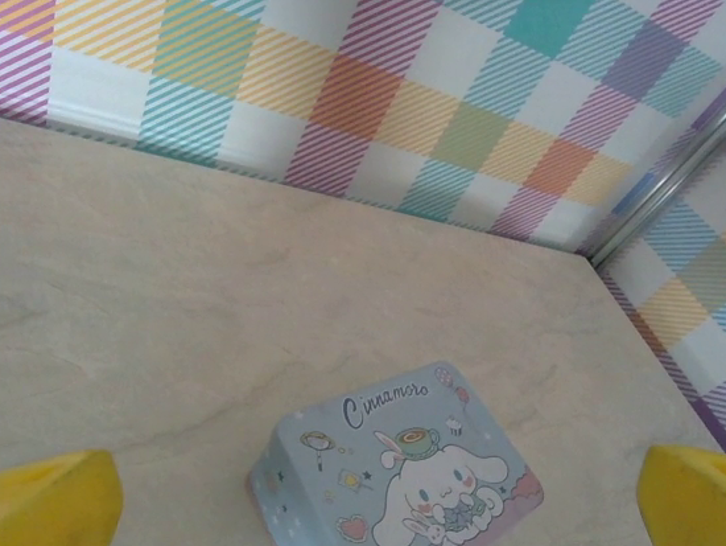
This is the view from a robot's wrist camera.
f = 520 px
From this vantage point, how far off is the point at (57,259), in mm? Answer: About 425 millimetres
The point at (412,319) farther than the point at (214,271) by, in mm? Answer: About 80 millimetres
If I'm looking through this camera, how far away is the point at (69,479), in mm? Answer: About 80 millimetres
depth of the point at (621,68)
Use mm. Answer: About 678 millimetres
